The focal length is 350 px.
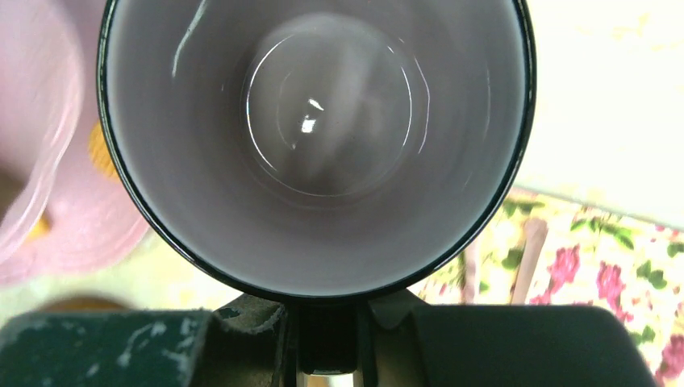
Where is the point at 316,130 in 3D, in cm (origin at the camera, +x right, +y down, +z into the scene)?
(-1.0, -2.6, 13.7)

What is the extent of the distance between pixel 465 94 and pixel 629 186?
302 millimetres

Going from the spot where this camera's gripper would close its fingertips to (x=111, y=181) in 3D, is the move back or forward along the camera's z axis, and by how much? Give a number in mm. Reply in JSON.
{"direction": "forward", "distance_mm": 104}

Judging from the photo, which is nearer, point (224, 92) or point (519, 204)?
point (224, 92)

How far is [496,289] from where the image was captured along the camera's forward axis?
29.9cm

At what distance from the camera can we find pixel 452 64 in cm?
10.7

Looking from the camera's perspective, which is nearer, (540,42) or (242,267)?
(242,267)

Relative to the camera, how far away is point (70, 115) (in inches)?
9.67

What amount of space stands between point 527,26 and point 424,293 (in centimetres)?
24.6

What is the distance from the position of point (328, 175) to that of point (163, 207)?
68 millimetres

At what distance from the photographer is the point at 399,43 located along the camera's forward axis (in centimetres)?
12.3

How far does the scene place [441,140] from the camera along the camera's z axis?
4.51 inches

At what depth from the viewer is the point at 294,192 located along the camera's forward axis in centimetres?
13.5

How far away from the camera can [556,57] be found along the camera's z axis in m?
0.289

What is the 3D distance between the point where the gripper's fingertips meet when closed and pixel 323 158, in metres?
0.037

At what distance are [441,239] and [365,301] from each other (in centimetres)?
2.5

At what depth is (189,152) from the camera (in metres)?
0.099

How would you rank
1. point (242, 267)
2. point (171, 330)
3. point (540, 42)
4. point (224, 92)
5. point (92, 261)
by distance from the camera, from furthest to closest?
point (540, 42), point (92, 261), point (224, 92), point (242, 267), point (171, 330)

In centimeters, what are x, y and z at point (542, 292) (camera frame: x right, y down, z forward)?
(17.6, 8.5, 30.5)

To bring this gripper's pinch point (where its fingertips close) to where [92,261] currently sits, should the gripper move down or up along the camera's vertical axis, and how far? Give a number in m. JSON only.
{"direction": "down", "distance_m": 0.029}

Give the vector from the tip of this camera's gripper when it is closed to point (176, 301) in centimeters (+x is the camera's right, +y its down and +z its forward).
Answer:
(-12.7, 6.3, 12.5)

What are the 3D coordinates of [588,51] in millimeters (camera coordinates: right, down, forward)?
(208, -122, 291)

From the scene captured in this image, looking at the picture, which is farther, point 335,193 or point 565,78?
point 565,78

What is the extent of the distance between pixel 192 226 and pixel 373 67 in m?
0.087

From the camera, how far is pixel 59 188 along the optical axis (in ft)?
0.820

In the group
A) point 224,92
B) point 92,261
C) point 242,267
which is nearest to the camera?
point 242,267

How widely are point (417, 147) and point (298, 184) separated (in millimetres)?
48
